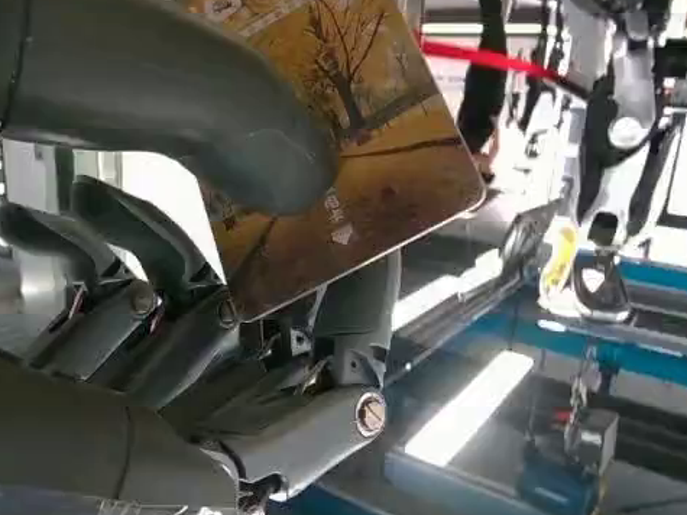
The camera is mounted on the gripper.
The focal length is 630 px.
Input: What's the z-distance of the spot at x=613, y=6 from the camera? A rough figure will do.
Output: 174cm
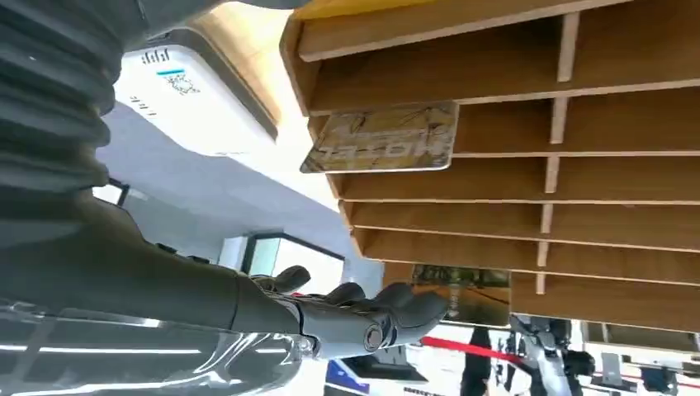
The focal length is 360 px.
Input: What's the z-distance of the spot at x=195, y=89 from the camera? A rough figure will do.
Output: 25cm
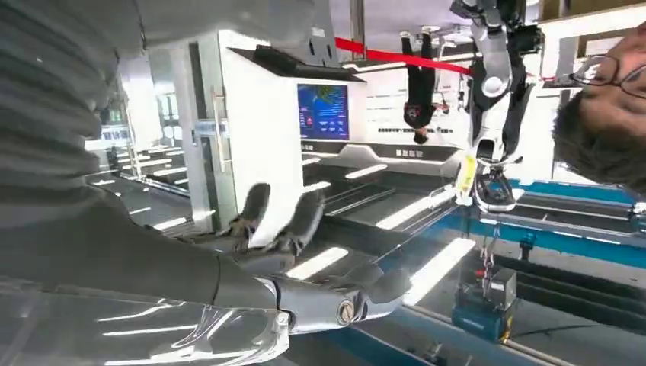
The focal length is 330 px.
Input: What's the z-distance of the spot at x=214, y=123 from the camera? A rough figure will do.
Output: 327cm
